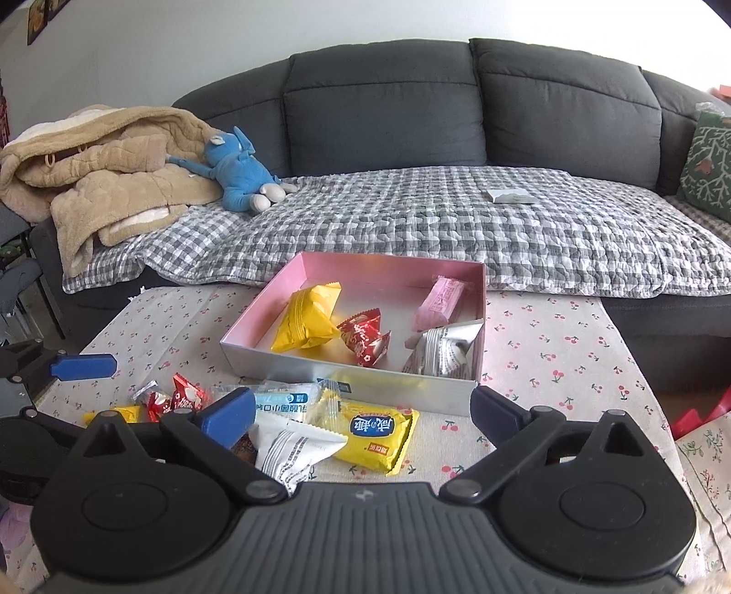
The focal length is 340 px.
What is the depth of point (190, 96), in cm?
99.4
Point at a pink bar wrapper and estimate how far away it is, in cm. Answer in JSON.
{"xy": [435, 312], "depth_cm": 35.6}
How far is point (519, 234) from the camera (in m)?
0.431
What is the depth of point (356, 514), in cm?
5.0
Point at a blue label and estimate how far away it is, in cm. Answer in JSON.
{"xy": [364, 426], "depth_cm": 25.5}
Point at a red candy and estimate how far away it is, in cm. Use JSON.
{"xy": [364, 339], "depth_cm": 32.6}
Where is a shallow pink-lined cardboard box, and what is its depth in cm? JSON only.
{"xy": [392, 283], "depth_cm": 45.5}
